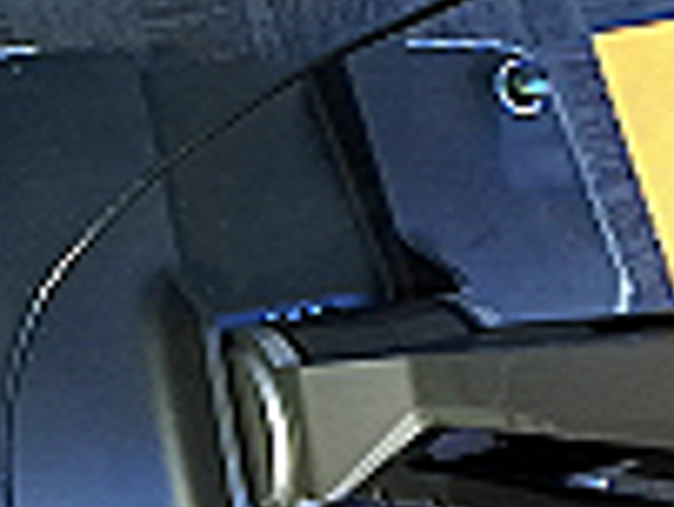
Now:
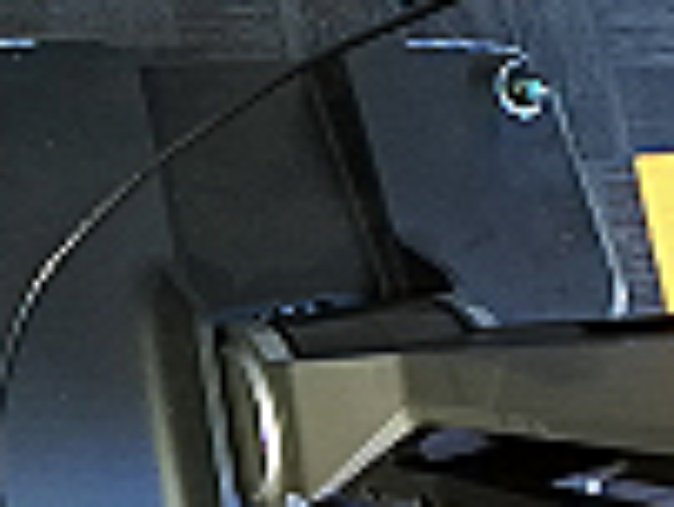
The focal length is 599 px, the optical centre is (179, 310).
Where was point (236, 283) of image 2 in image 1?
[241, 287]
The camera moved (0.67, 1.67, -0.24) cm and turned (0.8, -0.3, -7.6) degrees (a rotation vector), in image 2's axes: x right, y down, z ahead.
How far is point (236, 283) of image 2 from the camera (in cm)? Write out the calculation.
In image 1: (241, 287)
Lens distortion: small
Without the rotation = (241, 287) rotated by (-0.8, 0.3, 7.6) degrees = (246, 304)
Shift in y = 304 - 283 = 21 px
Pixels from centre = 304 - 310 = -6 px
Depth = (focal length · move down - pixels from centre · move ahead) / shift = (599 · 1.67 - (-6) · (-0.24)) / 21 = (1000.33 - 1.44) / 21 = 998.89 / 21 = 47.6 cm
